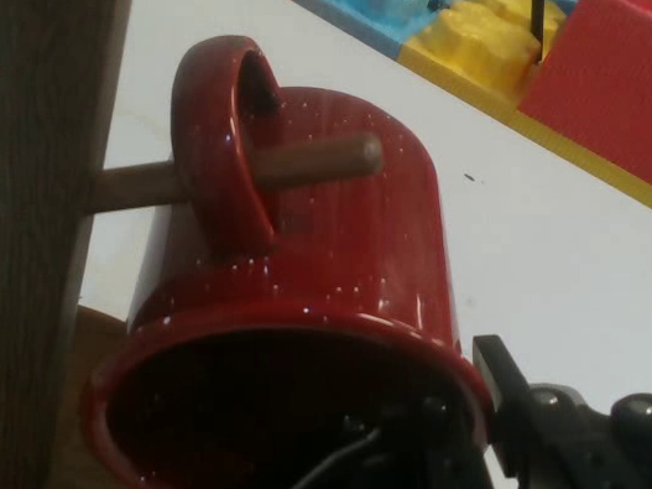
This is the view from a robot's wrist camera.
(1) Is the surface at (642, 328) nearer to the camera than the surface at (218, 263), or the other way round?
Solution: surface at (218, 263)
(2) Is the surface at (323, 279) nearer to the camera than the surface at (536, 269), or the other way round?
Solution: surface at (323, 279)
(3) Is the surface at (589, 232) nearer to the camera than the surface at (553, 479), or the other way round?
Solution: surface at (553, 479)
